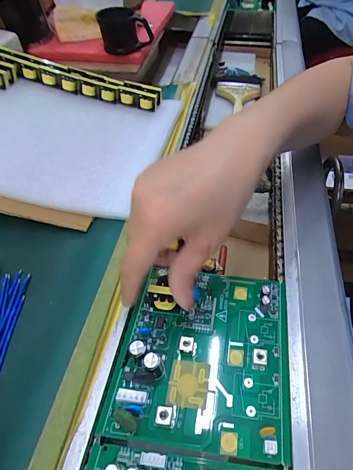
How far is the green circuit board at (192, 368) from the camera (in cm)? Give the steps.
Endpoints: (200, 273), (200, 457)
Real size ≈ 13.7 cm
Size in pixels = 457 − 273 = 184 px
Focal length ≈ 320 px
Distance from the camera = focal length × real size / size in pixels = 320 × 13.7 / 184 = 23.8 cm
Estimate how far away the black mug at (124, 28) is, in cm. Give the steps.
Endpoints: (100, 31), (152, 31)
Real size ≈ 8.1 cm
Size in pixels = 152 − 100 = 52 px
Distance from the camera = focal length × real size / size in pixels = 320 × 8.1 / 52 = 49.8 cm
